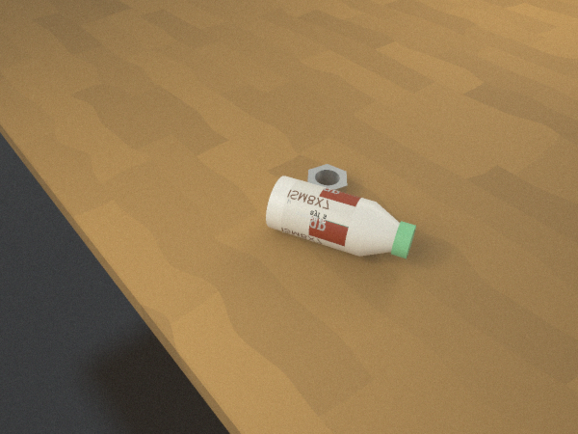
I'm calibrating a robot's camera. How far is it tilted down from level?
~43 degrees.
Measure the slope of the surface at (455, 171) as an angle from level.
~0 degrees.
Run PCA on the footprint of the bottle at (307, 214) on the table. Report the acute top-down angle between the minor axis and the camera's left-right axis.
~68 degrees.
